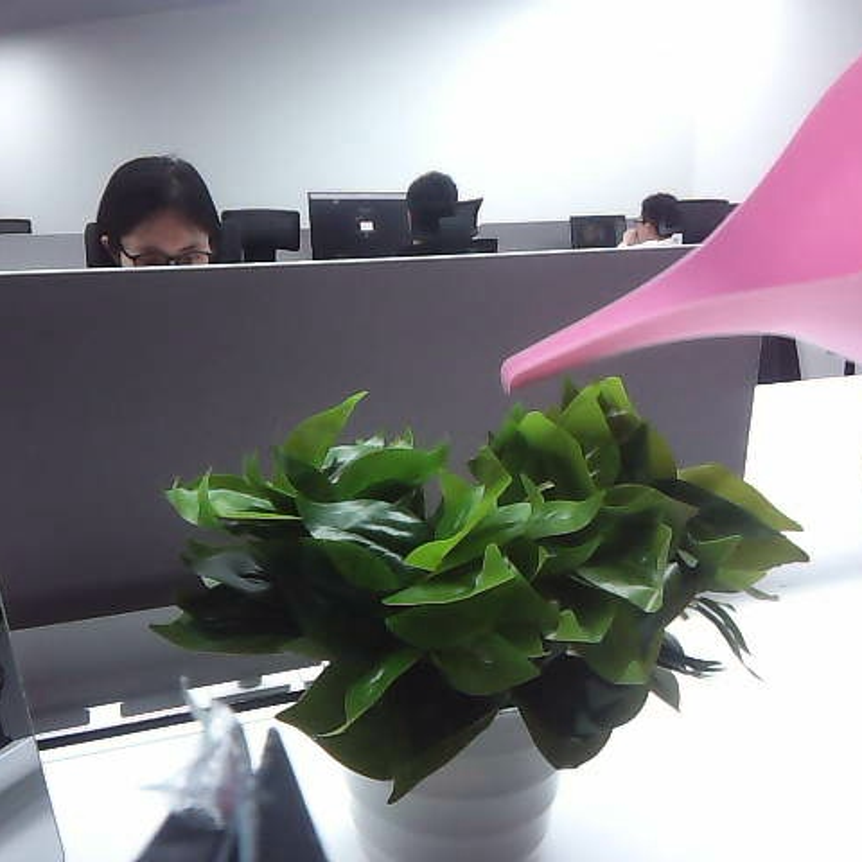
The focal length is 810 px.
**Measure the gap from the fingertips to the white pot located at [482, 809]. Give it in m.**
The gap is 0.400 metres.

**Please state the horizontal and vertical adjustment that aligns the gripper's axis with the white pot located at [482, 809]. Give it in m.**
It's 0.091 metres to the right and 0.316 metres down.

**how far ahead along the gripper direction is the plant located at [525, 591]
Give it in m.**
0.178 metres in the pointing direction.

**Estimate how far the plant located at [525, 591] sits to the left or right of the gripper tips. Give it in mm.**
83 millimetres to the right.

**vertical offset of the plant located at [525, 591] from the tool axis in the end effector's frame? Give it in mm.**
For the arm to point straight at the plant located at [525, 591], its up/down shift in the gripper frame is 124 millimetres down.

